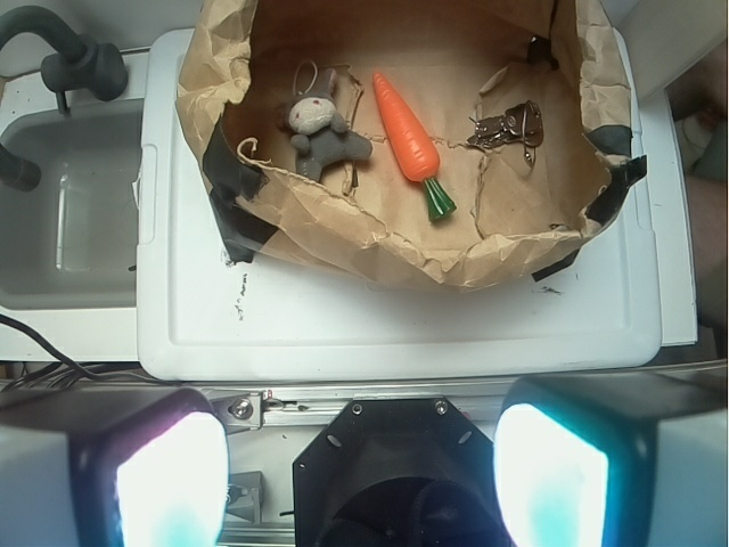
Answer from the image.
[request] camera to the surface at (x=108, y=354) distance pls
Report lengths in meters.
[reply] It's roughly 0.288 meters from the lens.
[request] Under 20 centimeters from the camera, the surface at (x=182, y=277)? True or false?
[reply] False
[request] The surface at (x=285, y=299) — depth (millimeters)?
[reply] 281 millimeters from the camera.
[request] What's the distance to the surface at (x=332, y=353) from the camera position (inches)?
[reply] The depth is 10.9 inches.
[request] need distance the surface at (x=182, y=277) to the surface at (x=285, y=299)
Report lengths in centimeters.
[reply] They're about 8.1 centimeters apart.
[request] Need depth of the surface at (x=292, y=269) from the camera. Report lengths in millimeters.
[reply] Its depth is about 283 millimeters.
